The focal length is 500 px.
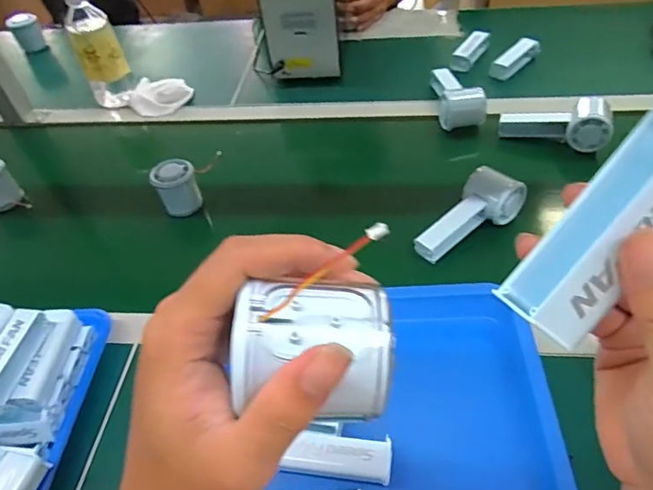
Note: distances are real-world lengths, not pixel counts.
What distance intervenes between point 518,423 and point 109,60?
2.784ft

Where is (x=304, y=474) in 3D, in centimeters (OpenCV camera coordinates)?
(-1.8, 19.7, 41.3)

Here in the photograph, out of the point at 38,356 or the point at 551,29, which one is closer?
the point at 38,356

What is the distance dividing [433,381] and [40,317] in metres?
0.398

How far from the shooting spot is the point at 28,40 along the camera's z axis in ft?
3.695

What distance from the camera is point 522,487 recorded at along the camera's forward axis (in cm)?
39.6

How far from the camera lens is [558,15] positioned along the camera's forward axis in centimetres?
102.7

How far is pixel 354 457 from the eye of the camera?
416mm

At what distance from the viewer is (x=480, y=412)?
0.460 meters

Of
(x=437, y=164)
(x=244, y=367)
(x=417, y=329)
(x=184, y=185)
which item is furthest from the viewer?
(x=437, y=164)

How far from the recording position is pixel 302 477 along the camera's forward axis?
1.351 feet

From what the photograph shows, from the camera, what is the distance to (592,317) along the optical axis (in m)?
0.176

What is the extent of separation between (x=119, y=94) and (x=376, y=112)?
46.0 centimetres

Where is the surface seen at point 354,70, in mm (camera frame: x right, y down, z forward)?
(57, -331, 990)

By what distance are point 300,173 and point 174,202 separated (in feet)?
1.249

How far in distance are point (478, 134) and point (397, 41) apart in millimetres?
348

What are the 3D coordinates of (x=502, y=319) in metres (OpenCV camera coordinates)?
(0.177, 0.076, 0.490)

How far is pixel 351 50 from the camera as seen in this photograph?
102.5 centimetres

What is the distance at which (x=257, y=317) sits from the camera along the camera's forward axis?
17.8 cm

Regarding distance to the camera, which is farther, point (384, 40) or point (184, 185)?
point (384, 40)

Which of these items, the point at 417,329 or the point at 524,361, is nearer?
the point at 524,361

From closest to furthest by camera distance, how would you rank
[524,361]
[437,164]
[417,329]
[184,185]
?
[524,361]
[417,329]
[184,185]
[437,164]

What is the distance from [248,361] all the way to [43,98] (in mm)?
1047
